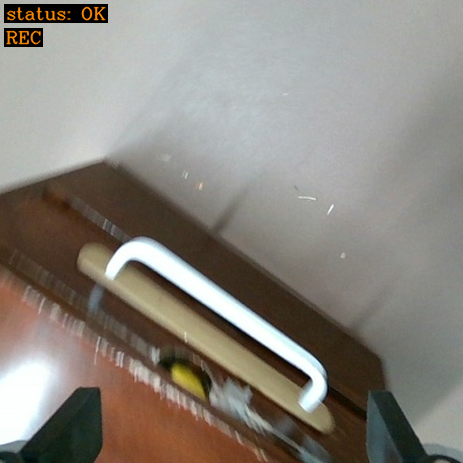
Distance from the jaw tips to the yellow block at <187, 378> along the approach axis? 99 mm
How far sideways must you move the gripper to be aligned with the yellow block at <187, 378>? 35 mm left
